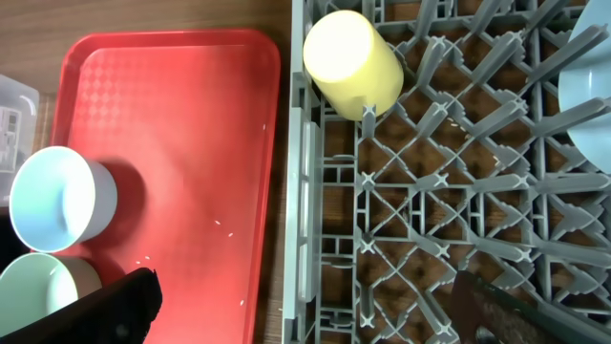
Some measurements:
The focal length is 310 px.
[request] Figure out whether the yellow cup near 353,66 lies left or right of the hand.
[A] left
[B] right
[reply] B
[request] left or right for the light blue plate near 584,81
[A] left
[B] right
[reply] B
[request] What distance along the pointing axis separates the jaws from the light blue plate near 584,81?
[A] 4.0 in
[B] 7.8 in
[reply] B
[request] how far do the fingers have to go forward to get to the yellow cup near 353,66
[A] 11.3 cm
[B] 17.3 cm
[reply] B
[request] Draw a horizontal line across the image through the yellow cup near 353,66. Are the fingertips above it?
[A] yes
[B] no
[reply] B
